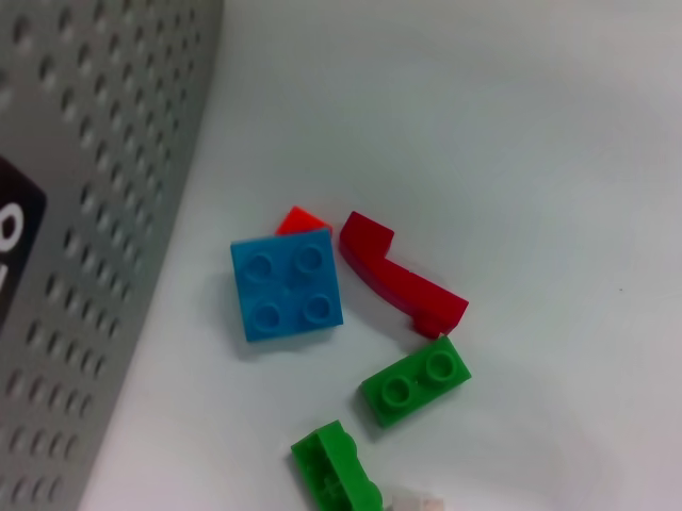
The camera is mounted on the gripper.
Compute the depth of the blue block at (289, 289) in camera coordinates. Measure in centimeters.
Approximately 19.8 centimeters.
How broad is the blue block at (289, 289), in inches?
1.2 inches, roughly.
